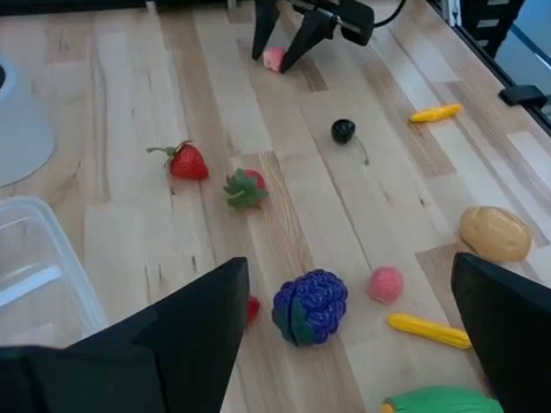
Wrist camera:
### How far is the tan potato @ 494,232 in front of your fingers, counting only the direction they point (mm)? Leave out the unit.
192

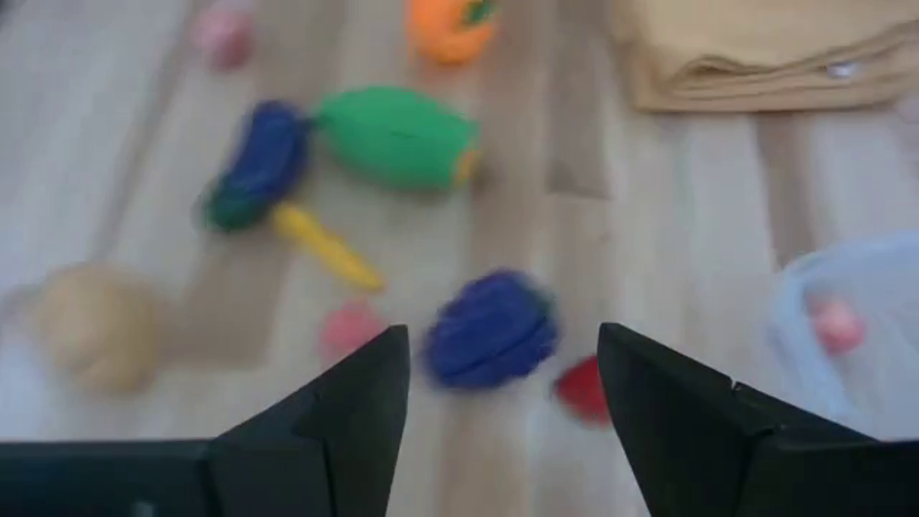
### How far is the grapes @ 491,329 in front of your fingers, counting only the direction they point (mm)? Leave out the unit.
75

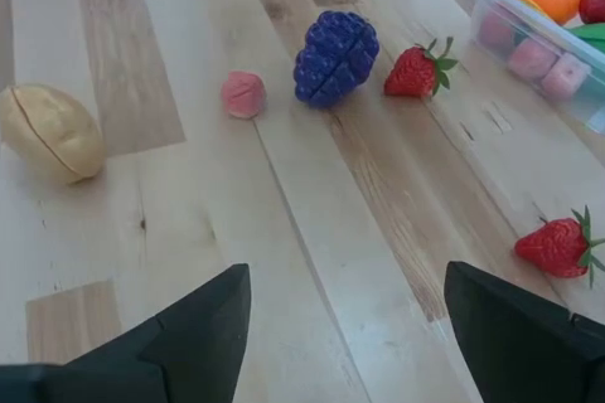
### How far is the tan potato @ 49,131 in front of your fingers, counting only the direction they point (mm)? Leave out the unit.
100

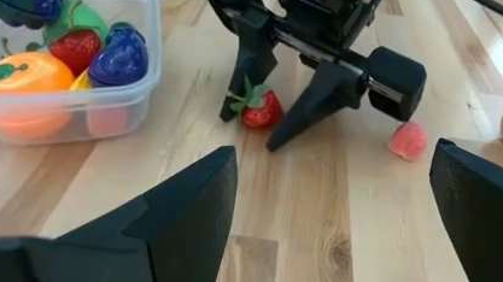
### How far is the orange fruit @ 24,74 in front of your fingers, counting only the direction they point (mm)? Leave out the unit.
132

